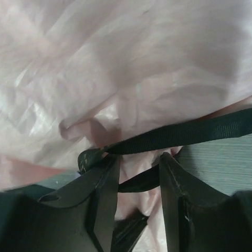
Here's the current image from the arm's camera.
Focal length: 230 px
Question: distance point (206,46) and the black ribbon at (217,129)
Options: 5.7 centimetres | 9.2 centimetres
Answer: 5.7 centimetres

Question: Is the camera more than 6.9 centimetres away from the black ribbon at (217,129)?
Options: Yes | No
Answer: Yes

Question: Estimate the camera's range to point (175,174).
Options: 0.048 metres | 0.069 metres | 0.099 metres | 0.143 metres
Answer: 0.099 metres

